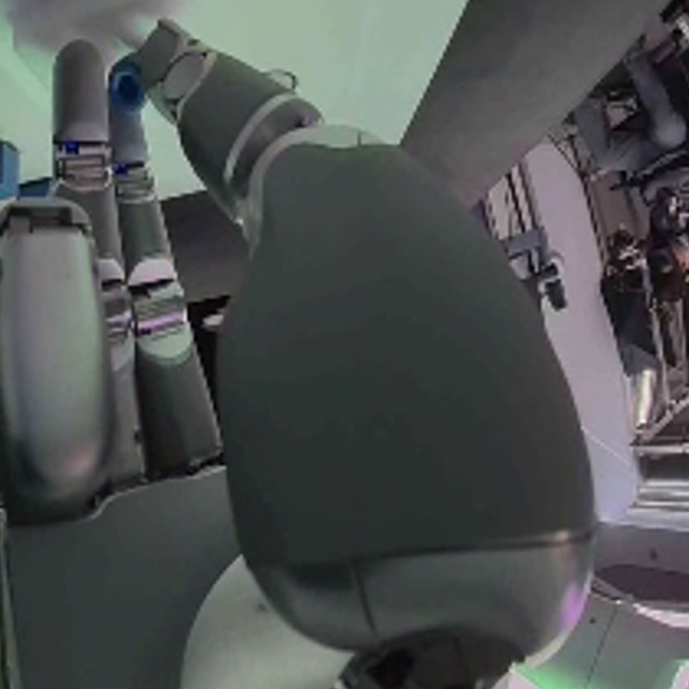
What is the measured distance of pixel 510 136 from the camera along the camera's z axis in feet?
1.060

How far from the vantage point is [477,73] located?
0.717 feet

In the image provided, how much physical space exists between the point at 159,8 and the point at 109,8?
0.048ft

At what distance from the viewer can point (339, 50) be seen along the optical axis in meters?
0.155

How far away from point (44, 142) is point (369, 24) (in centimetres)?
13.8

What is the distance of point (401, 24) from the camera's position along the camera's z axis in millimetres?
155

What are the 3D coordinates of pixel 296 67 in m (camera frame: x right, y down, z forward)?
(-0.016, -0.085, 0.154)

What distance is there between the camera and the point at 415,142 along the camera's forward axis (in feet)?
0.946

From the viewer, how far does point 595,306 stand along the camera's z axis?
9.328 ft

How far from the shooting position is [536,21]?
0.606 feet

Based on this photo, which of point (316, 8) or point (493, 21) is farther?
point (493, 21)

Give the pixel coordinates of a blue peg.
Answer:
(129,86)

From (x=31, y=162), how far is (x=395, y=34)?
0.537 ft

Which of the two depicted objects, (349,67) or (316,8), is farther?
(349,67)

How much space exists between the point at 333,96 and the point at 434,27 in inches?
2.09

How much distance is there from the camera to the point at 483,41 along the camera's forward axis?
19.0 cm

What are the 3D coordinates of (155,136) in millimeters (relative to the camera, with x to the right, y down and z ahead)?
(-82, -73, 172)
